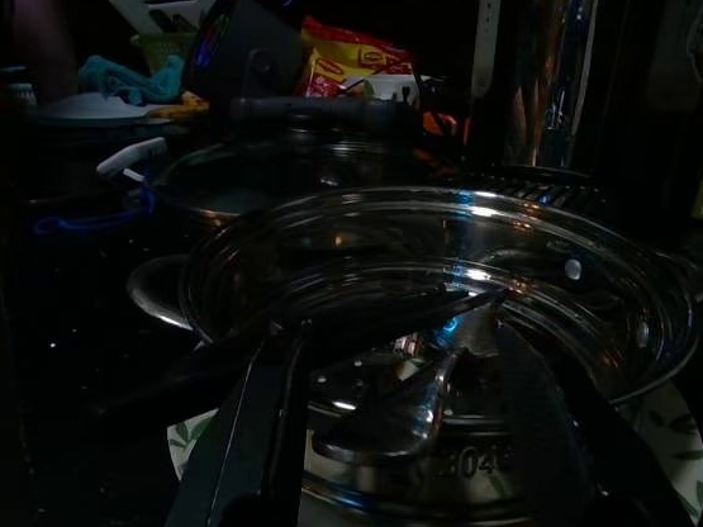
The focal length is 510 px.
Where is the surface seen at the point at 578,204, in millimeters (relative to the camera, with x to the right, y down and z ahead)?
(139, -36, 312)

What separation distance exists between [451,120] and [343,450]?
46.8cm

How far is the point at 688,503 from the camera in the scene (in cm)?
14.1

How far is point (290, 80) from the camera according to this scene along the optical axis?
642mm

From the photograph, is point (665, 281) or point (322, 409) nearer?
point (322, 409)

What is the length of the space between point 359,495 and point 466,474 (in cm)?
3.1

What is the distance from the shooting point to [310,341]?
10.3 cm

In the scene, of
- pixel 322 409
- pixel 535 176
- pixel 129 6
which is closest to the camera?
pixel 322 409

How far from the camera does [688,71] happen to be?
0.325m

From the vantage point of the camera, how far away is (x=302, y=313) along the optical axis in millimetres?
216

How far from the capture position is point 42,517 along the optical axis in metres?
0.156

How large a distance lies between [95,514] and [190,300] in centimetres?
7.0

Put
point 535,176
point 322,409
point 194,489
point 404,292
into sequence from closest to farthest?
point 194,489
point 322,409
point 404,292
point 535,176

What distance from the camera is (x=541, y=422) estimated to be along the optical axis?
0.083m

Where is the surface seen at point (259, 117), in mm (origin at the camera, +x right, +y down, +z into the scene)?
(-95, -150, 529)

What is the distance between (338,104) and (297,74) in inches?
7.67

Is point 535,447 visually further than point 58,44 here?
No

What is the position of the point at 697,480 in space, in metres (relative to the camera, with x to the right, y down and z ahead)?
(0.103, 0.064, 0.151)

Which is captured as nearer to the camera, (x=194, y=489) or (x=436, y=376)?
(x=194, y=489)

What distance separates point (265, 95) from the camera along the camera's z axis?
0.624 metres

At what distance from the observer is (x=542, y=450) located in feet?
0.266

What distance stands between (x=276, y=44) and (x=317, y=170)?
0.831ft

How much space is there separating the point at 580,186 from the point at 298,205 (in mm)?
208
